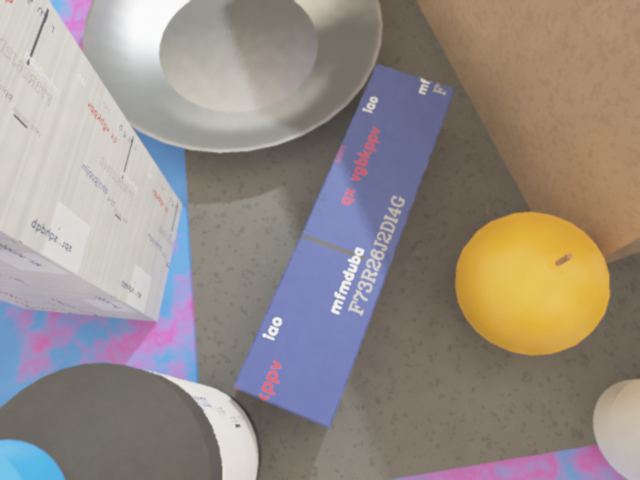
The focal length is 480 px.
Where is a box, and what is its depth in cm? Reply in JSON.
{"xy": [346, 249], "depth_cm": 22.8}
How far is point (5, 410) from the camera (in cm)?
12.5
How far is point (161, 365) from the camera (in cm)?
25.0
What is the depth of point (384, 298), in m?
0.260
